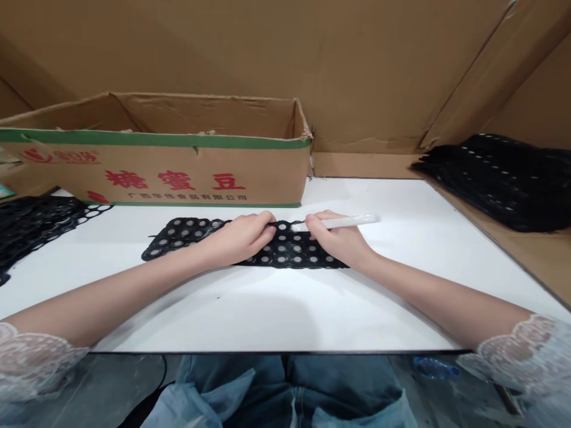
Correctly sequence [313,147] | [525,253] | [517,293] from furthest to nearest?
[313,147], [525,253], [517,293]

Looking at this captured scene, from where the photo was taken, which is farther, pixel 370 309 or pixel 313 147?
pixel 313 147

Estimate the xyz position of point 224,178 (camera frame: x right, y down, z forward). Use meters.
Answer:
(-0.092, -0.073, 0.292)

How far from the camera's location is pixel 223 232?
24.1cm

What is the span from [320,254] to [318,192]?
8.12 inches

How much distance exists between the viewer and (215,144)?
24.5cm

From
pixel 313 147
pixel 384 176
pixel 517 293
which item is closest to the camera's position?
pixel 517 293

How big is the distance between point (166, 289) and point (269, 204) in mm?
218

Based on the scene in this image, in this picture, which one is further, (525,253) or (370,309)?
(525,253)

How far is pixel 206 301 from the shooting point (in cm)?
21.8

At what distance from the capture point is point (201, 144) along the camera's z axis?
0.25 metres

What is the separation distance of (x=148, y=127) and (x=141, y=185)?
31.0 centimetres

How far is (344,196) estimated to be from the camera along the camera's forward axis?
403 mm

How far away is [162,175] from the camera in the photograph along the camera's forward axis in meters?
0.29

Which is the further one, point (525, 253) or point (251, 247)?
point (525, 253)

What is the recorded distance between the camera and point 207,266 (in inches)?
8.51

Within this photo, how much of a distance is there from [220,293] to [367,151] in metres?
0.59

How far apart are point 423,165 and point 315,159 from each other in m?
0.28

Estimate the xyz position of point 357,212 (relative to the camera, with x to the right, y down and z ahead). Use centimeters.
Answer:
(14.2, -0.3, 36.1)

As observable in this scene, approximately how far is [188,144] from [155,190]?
139mm

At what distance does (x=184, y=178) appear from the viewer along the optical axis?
29.7cm

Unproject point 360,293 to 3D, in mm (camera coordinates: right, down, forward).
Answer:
(91, 129, 221)

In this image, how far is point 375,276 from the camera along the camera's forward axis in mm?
210
